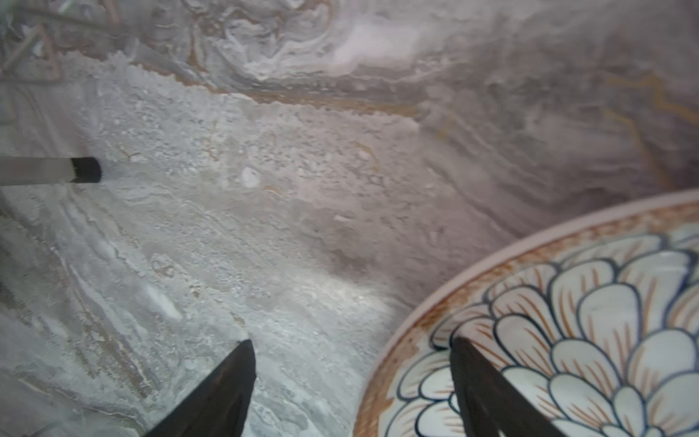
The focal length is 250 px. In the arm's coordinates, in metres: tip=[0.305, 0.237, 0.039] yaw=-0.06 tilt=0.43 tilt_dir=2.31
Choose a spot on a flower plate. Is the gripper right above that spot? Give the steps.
Flower plate: at (568, 321)
Going straight down, the gripper lands at: (368, 314)
Offset right in the image ≈ 0.078 m
Offset up in the image ≈ 0.014 m (as if seen from straight overhead; perspective puts the point's pixel below the landing spot)
Image right, in the arm's axes = (cos(yaw), sin(yaw)) = (cos(-0.06), sin(-0.06)) = (0.998, -0.060)
Image up, in the arm's axes = (-sin(yaw), cos(yaw)) = (0.060, 0.998)
Move = offset right × image right + offset up × image up = 0.078 × (0.998, -0.060) + 0.014 × (0.060, 0.998) = (0.079, 0.009) m
New position = tip + move = (0.305, 0.237) + (0.079, 0.009) = (0.384, 0.246) m
Length of the move = √(0.079² + 0.009²) = 0.080 m
Lined up (within 0.02 m)? 0.080 ≥ 0.02, so no
